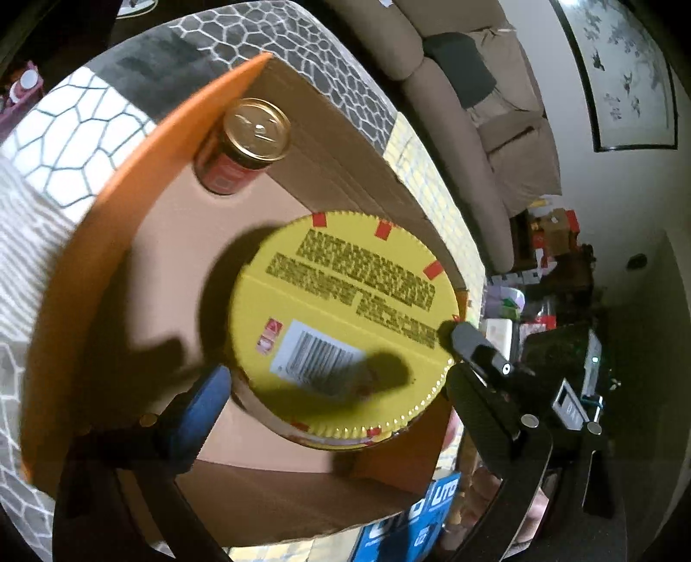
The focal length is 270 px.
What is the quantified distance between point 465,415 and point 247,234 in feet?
0.610

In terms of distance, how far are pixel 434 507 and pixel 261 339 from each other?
0.435 m

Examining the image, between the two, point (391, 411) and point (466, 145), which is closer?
point (391, 411)

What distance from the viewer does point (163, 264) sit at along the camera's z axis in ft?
0.481

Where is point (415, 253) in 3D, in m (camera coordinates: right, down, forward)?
(0.046, -0.020, 0.159)

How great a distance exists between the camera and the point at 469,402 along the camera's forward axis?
0.084 metres

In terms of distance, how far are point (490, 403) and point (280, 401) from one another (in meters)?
0.090

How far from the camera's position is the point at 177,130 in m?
0.083

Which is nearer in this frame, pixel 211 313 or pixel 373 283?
pixel 373 283

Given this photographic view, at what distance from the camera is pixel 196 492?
0.332ft

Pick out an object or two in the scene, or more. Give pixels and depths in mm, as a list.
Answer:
- can (242, 147): 131 mm
- noodle bowl (341, 324): 134 mm
- box (380, 182): 197 mm

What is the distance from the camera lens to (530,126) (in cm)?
103.8

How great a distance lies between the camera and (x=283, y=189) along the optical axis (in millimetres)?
222

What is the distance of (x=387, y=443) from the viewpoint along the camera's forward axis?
248 millimetres

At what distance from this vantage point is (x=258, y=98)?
139 mm

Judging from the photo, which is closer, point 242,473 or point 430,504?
point 242,473

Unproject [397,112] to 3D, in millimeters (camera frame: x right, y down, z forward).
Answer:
(108, -327, 414)

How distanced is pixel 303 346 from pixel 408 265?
0.254 ft
